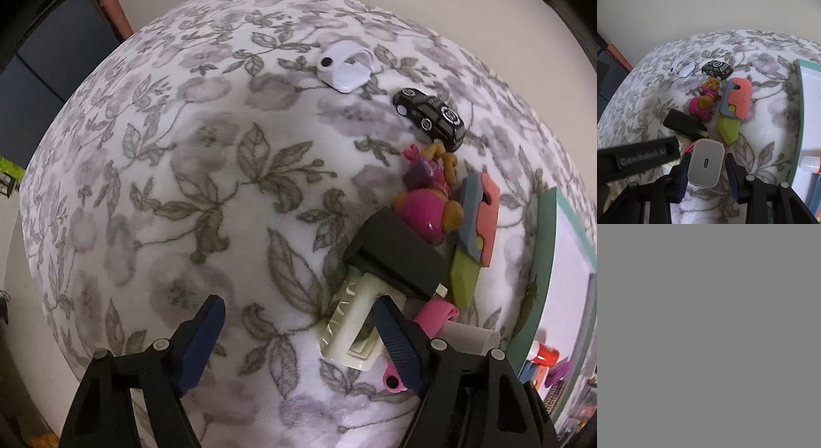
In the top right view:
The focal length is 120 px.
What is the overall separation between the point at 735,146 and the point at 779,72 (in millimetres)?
160

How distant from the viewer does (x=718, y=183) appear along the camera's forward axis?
0.127 metres

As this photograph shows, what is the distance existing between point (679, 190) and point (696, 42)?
1.486ft

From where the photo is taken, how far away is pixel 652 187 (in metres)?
0.058

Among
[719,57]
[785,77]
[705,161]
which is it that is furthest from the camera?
[719,57]

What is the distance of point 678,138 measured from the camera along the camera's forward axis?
155mm

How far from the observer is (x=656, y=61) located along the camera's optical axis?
44.3cm

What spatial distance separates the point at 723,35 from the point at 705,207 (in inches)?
17.70

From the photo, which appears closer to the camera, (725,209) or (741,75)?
(725,209)

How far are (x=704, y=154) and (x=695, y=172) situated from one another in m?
0.019

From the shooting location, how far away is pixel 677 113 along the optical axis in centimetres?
16.1

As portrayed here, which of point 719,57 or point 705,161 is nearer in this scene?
point 705,161

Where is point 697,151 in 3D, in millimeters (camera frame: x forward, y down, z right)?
(100, 35, -11)

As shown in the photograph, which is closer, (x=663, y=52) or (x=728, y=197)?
(x=728, y=197)

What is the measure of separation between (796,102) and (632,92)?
0.486 m

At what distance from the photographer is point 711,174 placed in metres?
0.089

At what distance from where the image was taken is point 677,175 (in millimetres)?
75

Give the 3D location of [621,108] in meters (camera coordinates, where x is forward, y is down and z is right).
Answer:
(0.356, -0.025, -0.331)

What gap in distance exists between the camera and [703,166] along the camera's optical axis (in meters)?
0.093

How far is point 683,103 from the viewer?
22.6 centimetres

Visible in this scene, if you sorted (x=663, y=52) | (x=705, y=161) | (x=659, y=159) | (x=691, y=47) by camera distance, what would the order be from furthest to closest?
(x=663, y=52)
(x=691, y=47)
(x=705, y=161)
(x=659, y=159)

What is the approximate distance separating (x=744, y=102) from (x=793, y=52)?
203mm

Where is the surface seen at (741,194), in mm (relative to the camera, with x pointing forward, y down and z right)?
(58, 51, 21)
